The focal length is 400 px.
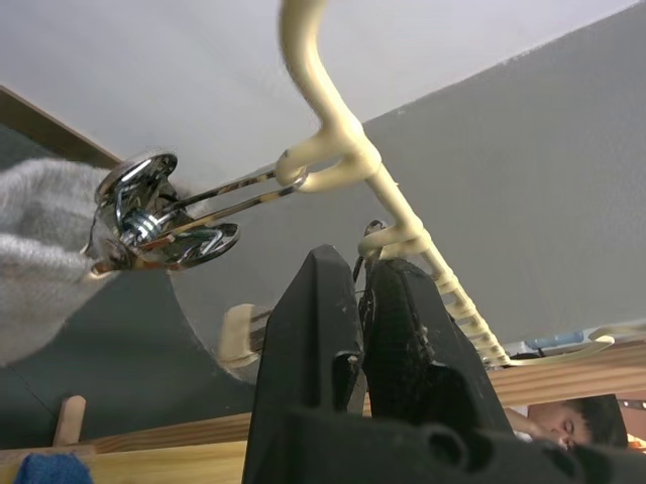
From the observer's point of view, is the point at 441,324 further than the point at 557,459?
Yes

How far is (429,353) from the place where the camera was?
6.3cm

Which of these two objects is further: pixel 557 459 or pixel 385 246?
pixel 385 246

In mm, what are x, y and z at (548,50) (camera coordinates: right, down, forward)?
(373, -319, 642)

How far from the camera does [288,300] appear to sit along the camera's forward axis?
0.075m

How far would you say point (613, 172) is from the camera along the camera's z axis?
507mm

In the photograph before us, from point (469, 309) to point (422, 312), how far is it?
0.265 ft

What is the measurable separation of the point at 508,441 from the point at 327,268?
1.66 inches

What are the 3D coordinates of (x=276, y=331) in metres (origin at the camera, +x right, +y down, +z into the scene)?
(-0.008, 0.015, 0.070)

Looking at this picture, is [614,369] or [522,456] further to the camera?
[614,369]

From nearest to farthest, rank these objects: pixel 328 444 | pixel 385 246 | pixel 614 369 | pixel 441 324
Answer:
pixel 328 444
pixel 441 324
pixel 385 246
pixel 614 369

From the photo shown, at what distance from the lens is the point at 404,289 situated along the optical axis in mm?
77

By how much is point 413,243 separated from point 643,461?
0.194ft

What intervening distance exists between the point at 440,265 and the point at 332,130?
2.05 inches

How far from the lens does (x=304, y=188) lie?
3.28 inches

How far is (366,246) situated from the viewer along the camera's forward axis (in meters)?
0.104

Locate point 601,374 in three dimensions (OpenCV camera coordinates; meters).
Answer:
(0.289, 0.135, 0.405)

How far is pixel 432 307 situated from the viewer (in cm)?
7.4

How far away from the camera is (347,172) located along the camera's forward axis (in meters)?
0.082

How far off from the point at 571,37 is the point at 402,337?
2.508 feet

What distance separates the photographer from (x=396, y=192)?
92 millimetres

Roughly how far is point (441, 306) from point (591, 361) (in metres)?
0.451

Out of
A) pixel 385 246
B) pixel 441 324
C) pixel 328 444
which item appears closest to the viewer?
pixel 328 444
